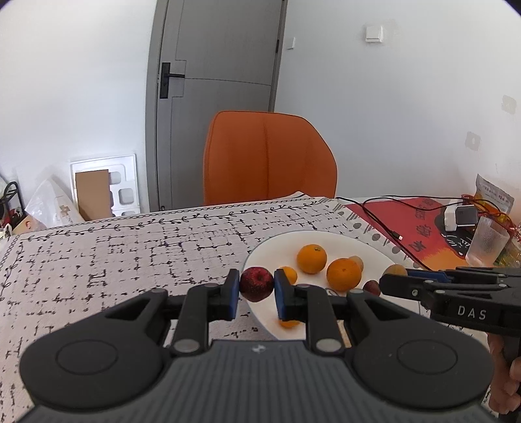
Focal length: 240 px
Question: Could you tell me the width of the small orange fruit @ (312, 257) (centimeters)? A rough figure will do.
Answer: That'd be about 4 centimeters.

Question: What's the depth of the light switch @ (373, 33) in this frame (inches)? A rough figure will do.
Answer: About 30 inches from the camera.

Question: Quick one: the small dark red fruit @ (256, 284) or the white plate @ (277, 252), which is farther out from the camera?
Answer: The white plate is further.

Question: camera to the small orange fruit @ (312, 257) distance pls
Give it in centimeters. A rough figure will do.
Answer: 29 centimeters, roughly.

